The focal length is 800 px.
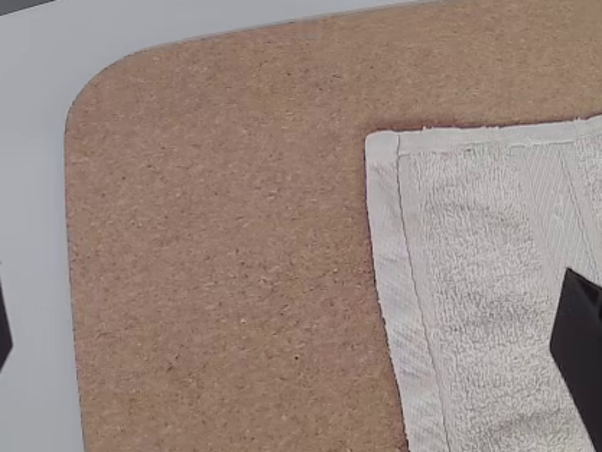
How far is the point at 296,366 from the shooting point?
0.281 meters

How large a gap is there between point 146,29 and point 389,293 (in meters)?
0.164

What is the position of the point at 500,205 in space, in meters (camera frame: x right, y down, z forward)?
(0.077, -0.008, 0.299)

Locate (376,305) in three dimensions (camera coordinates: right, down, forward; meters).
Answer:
(0.027, 0.029, 0.288)

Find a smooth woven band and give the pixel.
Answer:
(568, 202)

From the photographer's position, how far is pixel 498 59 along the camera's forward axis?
326 mm

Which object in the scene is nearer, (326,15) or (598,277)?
(598,277)

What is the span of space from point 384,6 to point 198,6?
3.33 inches

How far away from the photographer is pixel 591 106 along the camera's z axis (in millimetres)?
314

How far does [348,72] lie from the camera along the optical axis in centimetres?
32.8

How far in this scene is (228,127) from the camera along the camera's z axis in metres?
0.321

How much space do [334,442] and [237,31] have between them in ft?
0.591

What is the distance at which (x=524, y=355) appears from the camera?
276 millimetres

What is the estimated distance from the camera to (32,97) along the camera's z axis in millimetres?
338

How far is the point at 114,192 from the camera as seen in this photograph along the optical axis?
314 mm

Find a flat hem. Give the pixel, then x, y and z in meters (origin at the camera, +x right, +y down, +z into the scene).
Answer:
(409, 289), at (0.039, 0.023, 0.289)

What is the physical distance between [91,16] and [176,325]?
0.159 metres

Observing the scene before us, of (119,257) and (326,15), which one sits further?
(326,15)
